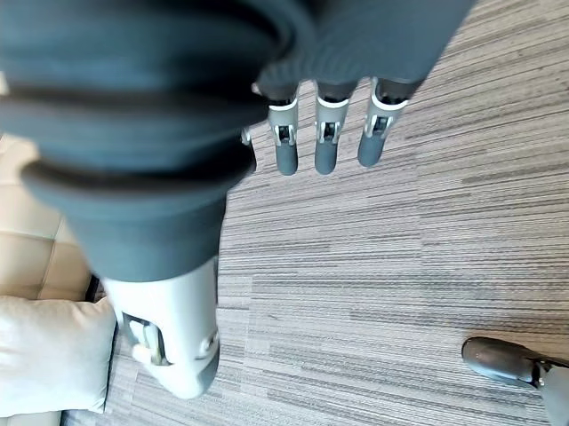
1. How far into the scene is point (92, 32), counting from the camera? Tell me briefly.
Close to 4.0 cm.
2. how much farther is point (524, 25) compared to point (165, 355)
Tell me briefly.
Around 51.0 cm deeper.
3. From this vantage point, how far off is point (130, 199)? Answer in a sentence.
I'd estimate 5.0 cm.
